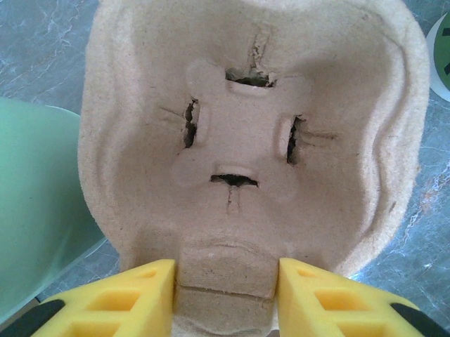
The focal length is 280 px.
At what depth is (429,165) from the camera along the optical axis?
0.568ft

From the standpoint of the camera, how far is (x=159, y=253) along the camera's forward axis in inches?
3.60

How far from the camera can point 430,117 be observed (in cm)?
17.0

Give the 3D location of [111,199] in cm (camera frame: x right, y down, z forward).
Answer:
(-3.4, 0.9, 8.6)

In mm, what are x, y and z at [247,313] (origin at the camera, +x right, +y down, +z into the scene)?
(8, 45, 87)

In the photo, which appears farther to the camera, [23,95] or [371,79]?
[23,95]

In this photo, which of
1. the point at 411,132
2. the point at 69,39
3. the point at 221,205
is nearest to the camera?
the point at 411,132

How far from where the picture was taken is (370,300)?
2.51 inches

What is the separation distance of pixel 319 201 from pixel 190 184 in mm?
52

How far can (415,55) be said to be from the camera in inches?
3.22

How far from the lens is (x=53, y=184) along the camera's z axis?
110mm

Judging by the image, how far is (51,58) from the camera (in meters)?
0.174

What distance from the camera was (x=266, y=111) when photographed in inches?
4.88

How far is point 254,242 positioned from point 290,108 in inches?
2.52

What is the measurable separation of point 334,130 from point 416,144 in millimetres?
26

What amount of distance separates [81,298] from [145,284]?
0.015 m

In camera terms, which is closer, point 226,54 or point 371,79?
point 371,79

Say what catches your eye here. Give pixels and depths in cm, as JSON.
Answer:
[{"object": "pulp carrier", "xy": [338, 105], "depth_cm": 10.3}]
